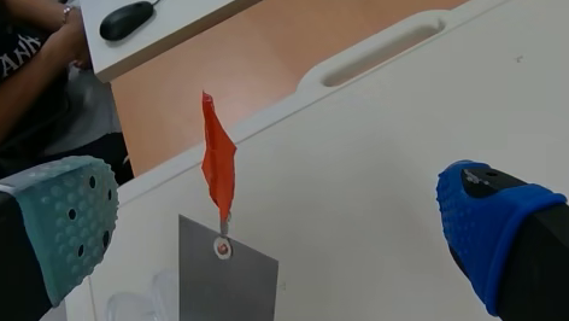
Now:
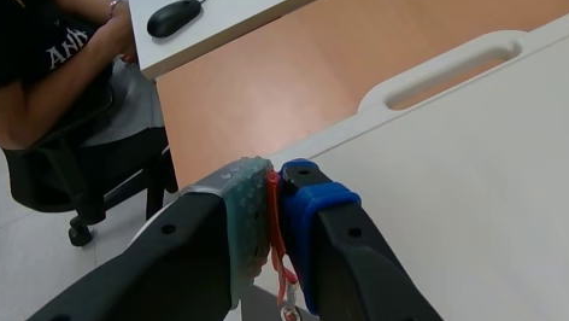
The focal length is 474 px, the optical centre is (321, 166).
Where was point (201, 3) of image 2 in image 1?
[154, 5]
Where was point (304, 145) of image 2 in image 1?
[245, 123]
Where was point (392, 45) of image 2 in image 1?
[341, 37]
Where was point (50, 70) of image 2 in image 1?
[2, 78]
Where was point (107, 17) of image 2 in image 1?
[61, 24]
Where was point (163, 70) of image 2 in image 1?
[117, 73]
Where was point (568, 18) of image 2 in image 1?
out of view
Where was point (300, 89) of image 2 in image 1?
[254, 84]
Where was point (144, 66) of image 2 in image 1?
[98, 70]
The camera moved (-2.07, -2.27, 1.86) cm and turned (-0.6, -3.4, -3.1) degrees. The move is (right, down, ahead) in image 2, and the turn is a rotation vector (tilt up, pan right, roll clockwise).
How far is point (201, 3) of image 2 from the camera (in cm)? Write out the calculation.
Match in image 1: (154, 5)
Lens distortion: small
Corrected for the turn = (154, 5) rotated by (0.6, 3.4, 3.1) degrees = (193, -5)
Shift in x = 193 − 201 = -8 px, too small to triangulate
Depth by eye ≈ 86.0 cm
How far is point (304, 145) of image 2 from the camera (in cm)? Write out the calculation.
Match in image 1: (245, 123)
Lens distortion: small
Corrected for the turn = (245, 123) rotated by (0.6, 3.4, 3.1) degrees = (276, 115)
Shift in y = 115 − 145 = -30 px
Pixels from centre = 115 − 166 = -51 px
Depth = (focal length × move down − pixels from centre × move ahead) / shift = (474 × (-2.27) − (-51) × 1.86) / (-30) = (-1075.98 − (-94.86)) / (-30) = -981.12 / (-30) = 32.7 cm
